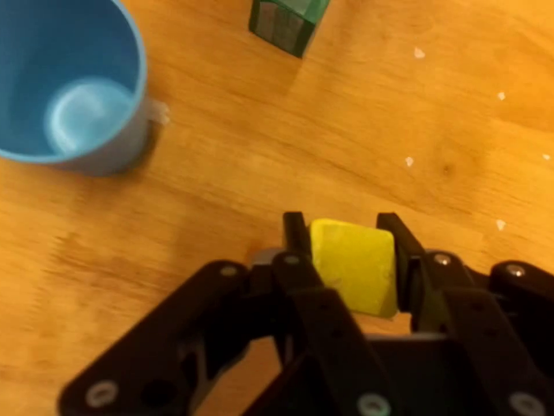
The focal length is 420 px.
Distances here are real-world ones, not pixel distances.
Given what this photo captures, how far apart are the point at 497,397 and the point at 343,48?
250 mm

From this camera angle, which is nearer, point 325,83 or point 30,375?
point 30,375

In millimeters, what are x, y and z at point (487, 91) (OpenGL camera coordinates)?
(143, 80, -291)

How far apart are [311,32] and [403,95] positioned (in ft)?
0.26

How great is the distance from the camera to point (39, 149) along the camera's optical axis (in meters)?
0.23

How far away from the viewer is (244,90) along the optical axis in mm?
266

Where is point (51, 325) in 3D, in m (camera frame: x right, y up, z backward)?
(-0.126, -0.066, -0.234)

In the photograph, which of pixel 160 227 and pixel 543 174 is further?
pixel 543 174

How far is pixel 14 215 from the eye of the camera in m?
0.24

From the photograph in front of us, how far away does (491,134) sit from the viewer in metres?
0.29

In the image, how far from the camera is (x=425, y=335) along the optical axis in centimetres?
9.8

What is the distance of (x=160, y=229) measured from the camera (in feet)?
0.81

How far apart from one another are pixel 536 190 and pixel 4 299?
0.34 meters

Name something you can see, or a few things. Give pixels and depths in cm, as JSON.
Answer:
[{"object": "yellow cube", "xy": [355, 268], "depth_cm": 14.6}]

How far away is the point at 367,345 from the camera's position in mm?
83

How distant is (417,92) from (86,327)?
0.825ft

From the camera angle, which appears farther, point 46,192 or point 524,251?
point 524,251

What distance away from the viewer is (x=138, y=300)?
0.793 feet
